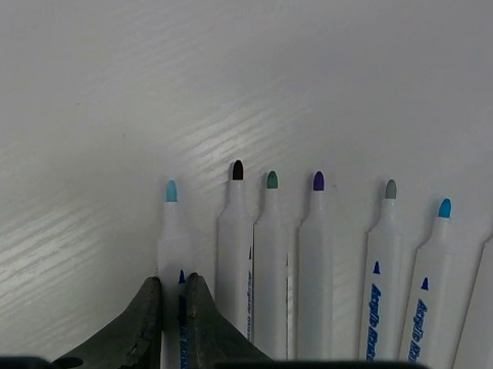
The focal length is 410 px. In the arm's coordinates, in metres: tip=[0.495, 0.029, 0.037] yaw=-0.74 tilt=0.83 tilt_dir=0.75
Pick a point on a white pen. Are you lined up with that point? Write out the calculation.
White pen: pixel (272, 232)
Where the gripper would land if it went straight down: (176, 287)
Offset right in the picture ≈ 0.036 m
Offset up in the picture ≈ 0.020 m
Picture right, in the arm's axes = (cos(yaw), sin(yaw)) = (cos(-0.74), sin(-0.74)) = (0.738, -0.674)
Picture up, in the arm's axes = (-sin(yaw), cos(yaw)) = (0.674, 0.738)
Move = offset right × picture right + offset up × picture up = 0.036 × (0.738, -0.674) + 0.020 × (0.674, 0.738) = (0.040, -0.010) m
Target = tip + move = (0.495, 0.029) + (0.040, -0.010) = (0.535, 0.019) m
Length of the move = √(0.040² + (-0.010)²) = 0.041 m
Lined up (within 0.02 m)? 0.041 ≥ 0.02, so no
